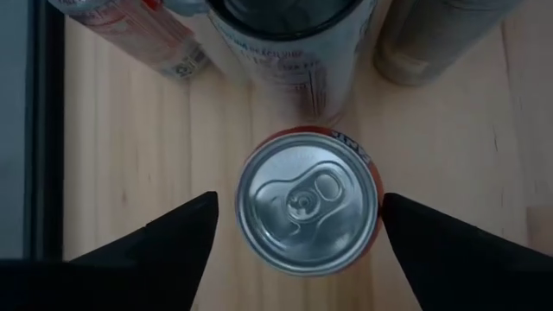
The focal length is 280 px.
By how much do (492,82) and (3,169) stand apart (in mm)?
422

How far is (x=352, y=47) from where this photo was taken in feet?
0.314

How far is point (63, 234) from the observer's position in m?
0.249

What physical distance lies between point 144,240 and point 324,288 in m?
0.180

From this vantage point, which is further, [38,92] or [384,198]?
[38,92]

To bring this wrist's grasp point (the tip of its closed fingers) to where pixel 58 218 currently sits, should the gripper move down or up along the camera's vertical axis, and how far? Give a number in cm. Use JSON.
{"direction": "down", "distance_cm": 3.6}

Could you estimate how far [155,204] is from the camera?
0.784ft

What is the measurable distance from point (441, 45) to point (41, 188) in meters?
0.321

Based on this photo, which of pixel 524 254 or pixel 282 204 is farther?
pixel 282 204

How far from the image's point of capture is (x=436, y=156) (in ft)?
0.682

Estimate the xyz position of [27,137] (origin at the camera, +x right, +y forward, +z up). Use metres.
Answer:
(-0.222, 0.244, 0.018)

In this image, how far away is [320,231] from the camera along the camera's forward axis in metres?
0.098

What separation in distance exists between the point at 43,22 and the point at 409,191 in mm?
359

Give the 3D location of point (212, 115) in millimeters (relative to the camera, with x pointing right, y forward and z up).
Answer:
(-56, 238, 36)

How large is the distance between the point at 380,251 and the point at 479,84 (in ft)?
0.478

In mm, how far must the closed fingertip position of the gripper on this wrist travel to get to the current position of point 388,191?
125

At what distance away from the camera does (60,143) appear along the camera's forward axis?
25.6 centimetres

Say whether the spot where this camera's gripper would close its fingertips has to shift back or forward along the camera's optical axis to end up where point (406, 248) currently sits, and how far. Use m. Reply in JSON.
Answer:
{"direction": "back", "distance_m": 0.019}

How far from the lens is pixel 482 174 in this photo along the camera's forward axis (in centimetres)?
20.2

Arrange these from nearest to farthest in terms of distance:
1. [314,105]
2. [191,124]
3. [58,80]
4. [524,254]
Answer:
[524,254]
[314,105]
[191,124]
[58,80]

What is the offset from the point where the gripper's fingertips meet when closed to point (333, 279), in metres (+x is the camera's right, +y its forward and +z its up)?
(0.032, 0.102, -0.074)

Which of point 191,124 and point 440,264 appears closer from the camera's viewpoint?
point 440,264

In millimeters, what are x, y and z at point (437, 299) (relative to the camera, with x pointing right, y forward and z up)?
(44, 77, -39)

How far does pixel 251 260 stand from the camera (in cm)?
22.3

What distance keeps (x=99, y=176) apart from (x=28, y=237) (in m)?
0.074

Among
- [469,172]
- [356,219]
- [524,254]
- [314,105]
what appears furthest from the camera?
[469,172]

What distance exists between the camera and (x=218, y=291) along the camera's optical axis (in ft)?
0.736
